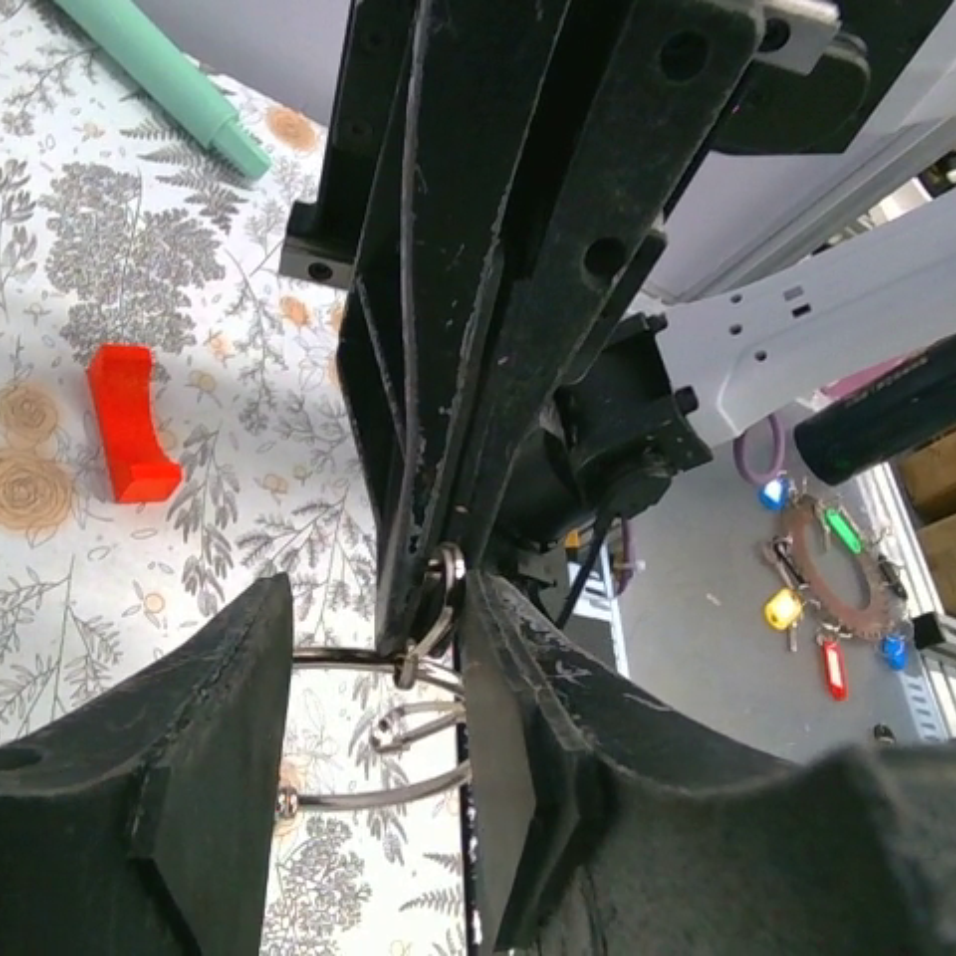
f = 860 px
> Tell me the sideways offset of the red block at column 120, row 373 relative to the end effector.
left 13.0 cm
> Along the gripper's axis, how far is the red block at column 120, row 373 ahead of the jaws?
~23.0 cm
